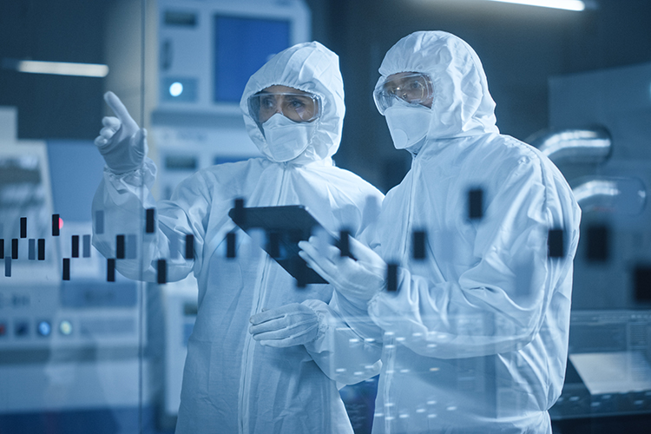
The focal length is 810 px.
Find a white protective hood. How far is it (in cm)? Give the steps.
Pixel: (305, 79)
Edges: (294, 45), (315, 161)
Span in the image = √((315 − 294)² + (161 − 45)²) = 118 px
Real span ≈ 27.8 cm
Distance from the camera = focal length × real span ÷ span in the image = 810 × 27.8 ÷ 118 = 190.8 cm
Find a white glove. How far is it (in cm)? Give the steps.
Pixel: (347, 268)
Edges: (299, 246), (385, 286)
Span in the image = √((385 − 299)² + (286 − 246)²) = 95 px
Real span ≈ 19.9 cm
Distance from the camera = focal length × real span ÷ span in the image = 810 × 19.9 ÷ 95 = 169.7 cm
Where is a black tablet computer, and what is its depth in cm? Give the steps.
Pixel: (282, 235)
Edges: (236, 207), (327, 282)
Span in the image = √((327 − 236)² + (282 − 207)²) = 118 px
Real span ≈ 26.5 cm
Distance from the camera = focal length × real span ÷ span in the image = 810 × 26.5 ÷ 118 = 181.9 cm
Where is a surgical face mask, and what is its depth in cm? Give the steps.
Pixel: (286, 137)
Edges: (265, 138), (312, 135)
Span in the image = √((312 − 265)² + (138 − 135)²) = 47 px
Real span ≈ 11.0 cm
Distance from the camera = focal length × real span ÷ span in the image = 810 × 11.0 ÷ 47 = 189.6 cm
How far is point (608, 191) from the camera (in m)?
2.22
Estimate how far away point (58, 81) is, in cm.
216.4
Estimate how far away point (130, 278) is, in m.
1.97
